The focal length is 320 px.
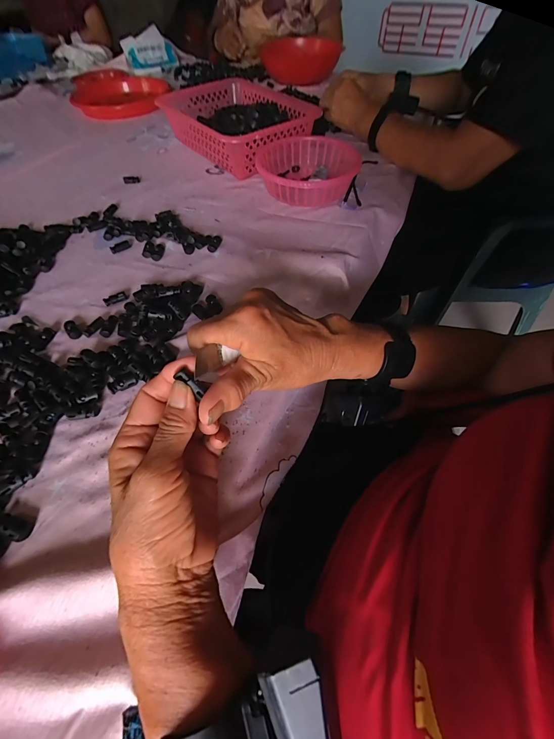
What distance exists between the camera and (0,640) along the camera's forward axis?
0.693ft

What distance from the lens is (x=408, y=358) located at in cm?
28.3

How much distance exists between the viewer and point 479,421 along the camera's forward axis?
242mm

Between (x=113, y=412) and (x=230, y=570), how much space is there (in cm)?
18.3

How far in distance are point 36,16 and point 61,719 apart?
1940 mm

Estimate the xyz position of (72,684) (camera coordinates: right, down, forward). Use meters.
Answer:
(-0.125, 0.191, 0.193)

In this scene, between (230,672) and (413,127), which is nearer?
(230,672)

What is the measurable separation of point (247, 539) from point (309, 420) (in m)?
0.137

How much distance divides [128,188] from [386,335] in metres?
0.531

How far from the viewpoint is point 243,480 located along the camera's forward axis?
272 millimetres

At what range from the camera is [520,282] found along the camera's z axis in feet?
2.017

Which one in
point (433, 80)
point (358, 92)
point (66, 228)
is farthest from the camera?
point (433, 80)

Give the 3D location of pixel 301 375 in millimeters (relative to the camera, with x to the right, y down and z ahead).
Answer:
(19, 5, 245)

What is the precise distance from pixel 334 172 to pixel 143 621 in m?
0.662

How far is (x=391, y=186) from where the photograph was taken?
56.6 centimetres

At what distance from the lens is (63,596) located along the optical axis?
0.217m

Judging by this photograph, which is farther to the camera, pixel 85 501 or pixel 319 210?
pixel 319 210

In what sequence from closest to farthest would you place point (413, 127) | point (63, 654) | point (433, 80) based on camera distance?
point (63, 654), point (413, 127), point (433, 80)

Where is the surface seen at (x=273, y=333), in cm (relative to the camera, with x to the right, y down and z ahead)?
(-0.2, -2.5, 22.4)

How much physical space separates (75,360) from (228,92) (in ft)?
2.161

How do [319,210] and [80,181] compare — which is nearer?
[319,210]

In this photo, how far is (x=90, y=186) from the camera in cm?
56.1

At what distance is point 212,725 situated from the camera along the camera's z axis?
0.153m
